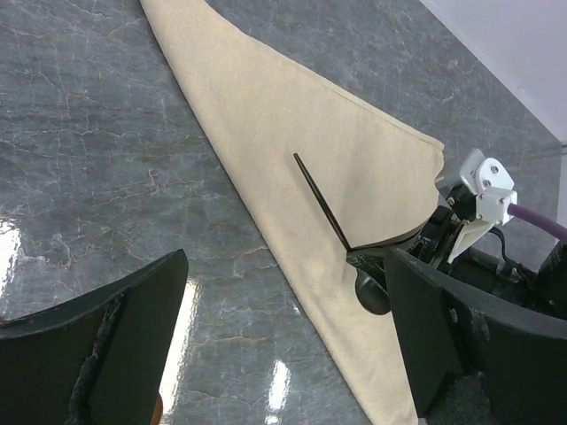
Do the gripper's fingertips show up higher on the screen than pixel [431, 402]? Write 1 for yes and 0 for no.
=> 1.
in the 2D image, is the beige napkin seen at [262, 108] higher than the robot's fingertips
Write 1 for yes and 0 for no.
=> 1.
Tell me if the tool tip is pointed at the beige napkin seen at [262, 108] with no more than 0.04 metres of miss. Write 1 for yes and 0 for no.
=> 0
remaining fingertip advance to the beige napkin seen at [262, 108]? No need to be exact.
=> About 24 centimetres.
